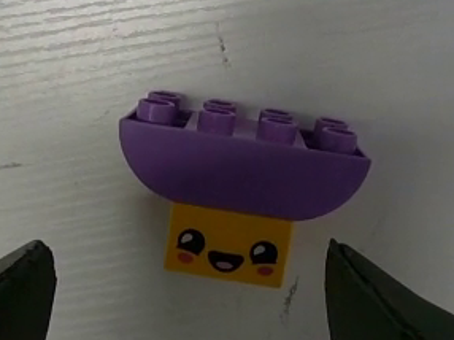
i need the depth for the yellow block seen at (234, 247)
Give it in centimetres.
Approximately 16.8 cm.
What's the physical length of the yellow block seen at (234, 247) in centimetres?
Approximately 3.3 cm.
